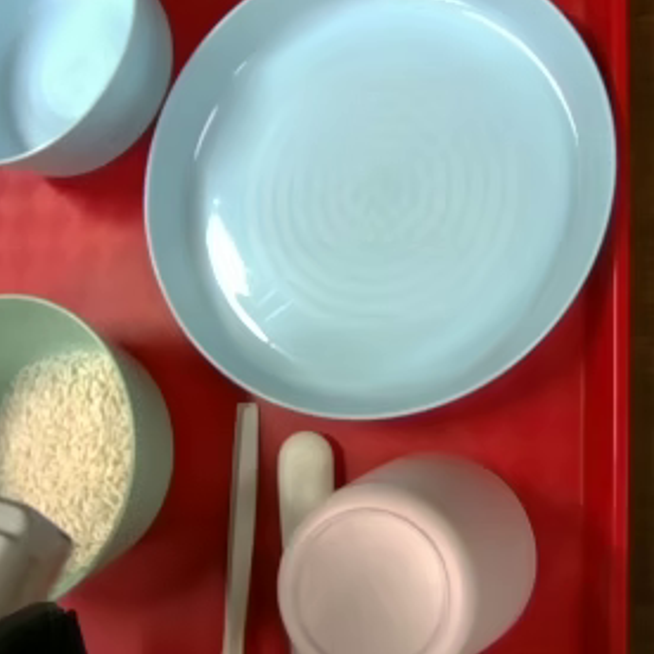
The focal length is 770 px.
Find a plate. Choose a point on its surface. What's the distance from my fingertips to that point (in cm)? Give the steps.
Where the fingertips would meet: pixel (436, 645), depth ~ 9.5 cm
Plate: pixel (380, 183), depth ~ 30.9 cm
Forward = object depth - fingertip depth = 30.9 - 9.5 = 21.4 cm
Right of the fingertips ~ -2.3 cm
Down from the fingertips ~ -10.7 cm
Straight-line distance = sqrt(forward**2 + right**2 + down**2) = sqrt(21.4**2 + (-2.3)**2 + (-10.7)**2) = 24.0 cm
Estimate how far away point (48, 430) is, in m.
0.321
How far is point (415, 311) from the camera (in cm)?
30.0
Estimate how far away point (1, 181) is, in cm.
35.3
